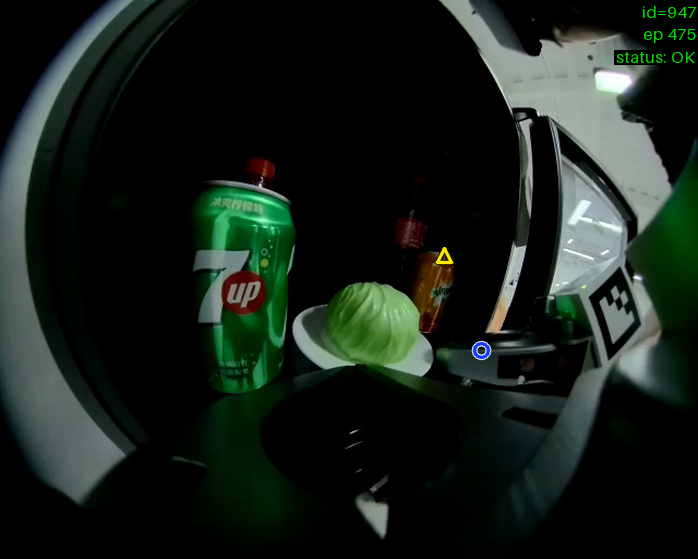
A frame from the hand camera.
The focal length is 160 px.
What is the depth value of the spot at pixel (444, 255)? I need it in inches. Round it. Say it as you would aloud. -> eight inches
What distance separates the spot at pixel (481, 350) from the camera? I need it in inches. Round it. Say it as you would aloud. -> four inches
